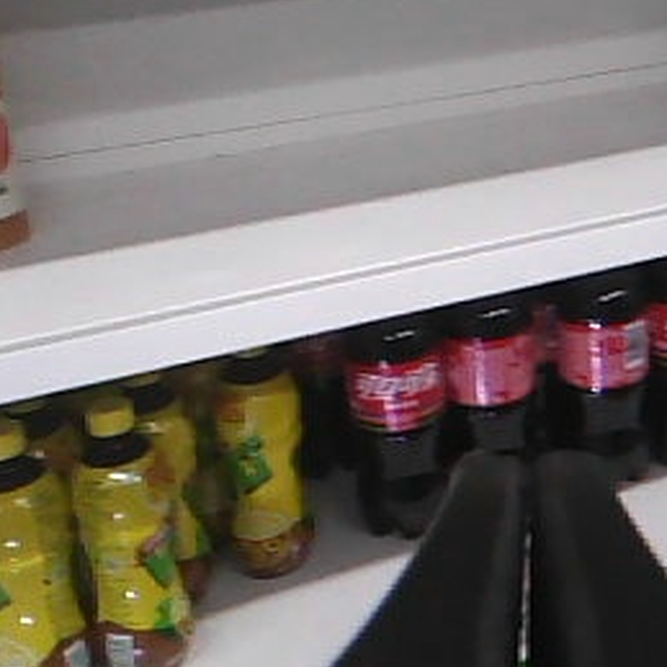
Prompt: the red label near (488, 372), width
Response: 71 mm

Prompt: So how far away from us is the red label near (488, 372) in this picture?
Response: 1018 mm

